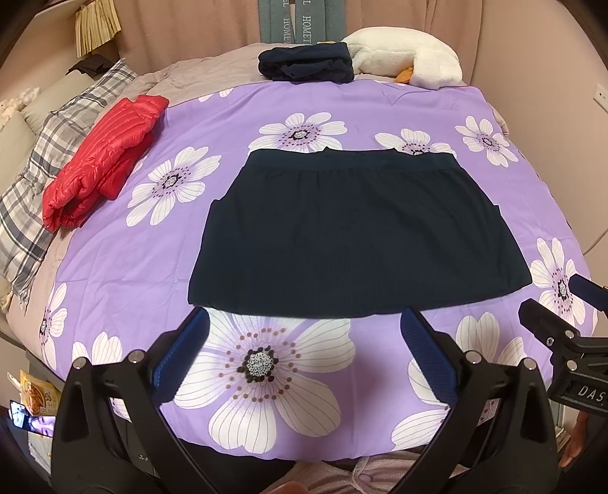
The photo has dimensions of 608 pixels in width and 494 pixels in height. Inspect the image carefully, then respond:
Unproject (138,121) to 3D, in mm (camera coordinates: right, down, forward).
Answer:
(-509, -369, 510)

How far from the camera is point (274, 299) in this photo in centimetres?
29.8

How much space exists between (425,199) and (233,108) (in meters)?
0.596

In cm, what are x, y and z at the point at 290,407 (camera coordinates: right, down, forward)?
(-1.6, 20.0, 23.1)

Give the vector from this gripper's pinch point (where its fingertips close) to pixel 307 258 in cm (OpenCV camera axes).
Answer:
(0.4, -1.1, 19.9)

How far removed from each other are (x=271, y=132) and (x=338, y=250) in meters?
0.398

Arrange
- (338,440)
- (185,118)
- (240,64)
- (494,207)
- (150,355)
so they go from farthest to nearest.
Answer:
(240,64)
(185,118)
(494,207)
(338,440)
(150,355)

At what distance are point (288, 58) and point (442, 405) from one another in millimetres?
884

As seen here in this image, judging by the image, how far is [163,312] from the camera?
0.304 meters

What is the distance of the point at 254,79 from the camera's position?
0.649 m

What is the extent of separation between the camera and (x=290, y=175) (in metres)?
0.414

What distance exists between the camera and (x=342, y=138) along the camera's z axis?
1.732 feet

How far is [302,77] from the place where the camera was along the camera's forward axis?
600 millimetres

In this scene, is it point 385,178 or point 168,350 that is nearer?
point 168,350

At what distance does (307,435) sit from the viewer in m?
0.209

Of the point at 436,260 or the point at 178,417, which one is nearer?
the point at 178,417

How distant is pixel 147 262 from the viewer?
0.360m

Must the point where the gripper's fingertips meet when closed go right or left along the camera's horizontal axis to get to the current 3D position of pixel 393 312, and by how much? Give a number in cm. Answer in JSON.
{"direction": "right", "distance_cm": 11.6}

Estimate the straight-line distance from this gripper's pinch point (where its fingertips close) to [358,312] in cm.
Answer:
17.5

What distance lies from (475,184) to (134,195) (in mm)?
791

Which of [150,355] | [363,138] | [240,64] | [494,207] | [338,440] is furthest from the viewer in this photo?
[240,64]

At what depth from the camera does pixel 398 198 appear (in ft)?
1.260

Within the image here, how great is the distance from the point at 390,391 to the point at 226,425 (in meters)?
0.210

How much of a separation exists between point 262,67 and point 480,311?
2.940 feet

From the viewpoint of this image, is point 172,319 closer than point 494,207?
Yes

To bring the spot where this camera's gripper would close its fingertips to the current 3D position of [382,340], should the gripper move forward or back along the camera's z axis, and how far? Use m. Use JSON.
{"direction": "forward", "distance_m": 0.141}

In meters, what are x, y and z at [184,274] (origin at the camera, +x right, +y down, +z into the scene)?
(-0.194, 0.053, 0.341)
